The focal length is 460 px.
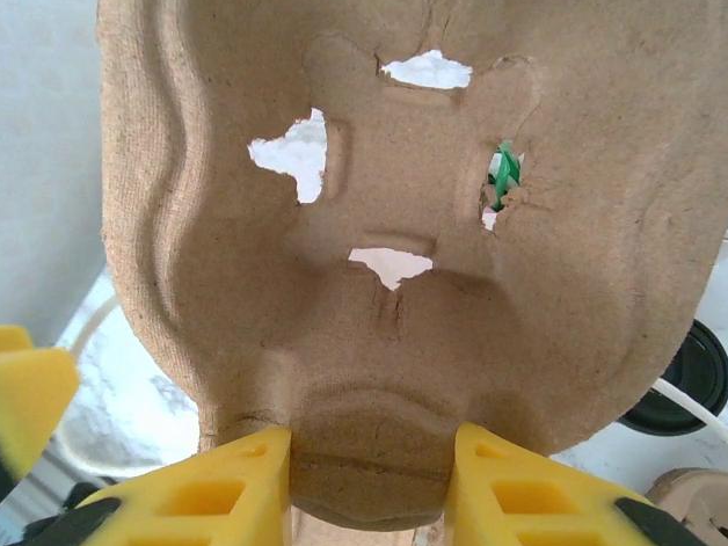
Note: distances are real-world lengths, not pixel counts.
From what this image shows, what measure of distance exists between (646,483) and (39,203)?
73.9 centimetres

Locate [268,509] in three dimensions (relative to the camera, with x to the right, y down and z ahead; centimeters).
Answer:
(-1.4, 3.5, 6.7)

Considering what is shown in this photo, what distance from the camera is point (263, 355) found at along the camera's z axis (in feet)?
0.310

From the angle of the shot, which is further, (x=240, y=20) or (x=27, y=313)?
(x=27, y=313)

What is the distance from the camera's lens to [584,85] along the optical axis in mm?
81

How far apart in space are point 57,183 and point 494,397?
26.54 inches

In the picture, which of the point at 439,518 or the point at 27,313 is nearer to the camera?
the point at 439,518

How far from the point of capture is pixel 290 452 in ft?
0.273

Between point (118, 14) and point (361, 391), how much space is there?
2.95 inches

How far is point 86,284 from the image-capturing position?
2.054 feet

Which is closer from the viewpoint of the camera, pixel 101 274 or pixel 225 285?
pixel 225 285

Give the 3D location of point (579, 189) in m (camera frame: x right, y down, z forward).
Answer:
(0.042, -0.016, 0.089)

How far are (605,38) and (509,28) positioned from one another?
0.016m

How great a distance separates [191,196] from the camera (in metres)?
0.081

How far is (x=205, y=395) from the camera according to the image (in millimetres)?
90

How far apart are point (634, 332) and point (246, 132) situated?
0.272 feet

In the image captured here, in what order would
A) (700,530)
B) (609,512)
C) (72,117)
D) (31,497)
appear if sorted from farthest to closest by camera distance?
(72,117) > (31,497) > (700,530) > (609,512)

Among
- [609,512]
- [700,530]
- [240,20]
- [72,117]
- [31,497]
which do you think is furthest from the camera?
[72,117]

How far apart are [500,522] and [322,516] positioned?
0.044 m

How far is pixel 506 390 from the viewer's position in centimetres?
9.3

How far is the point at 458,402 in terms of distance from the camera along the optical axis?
0.293 feet

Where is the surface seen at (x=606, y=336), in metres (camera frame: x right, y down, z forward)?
(0.047, 0.012, 0.088)

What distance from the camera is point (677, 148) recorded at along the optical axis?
0.075m
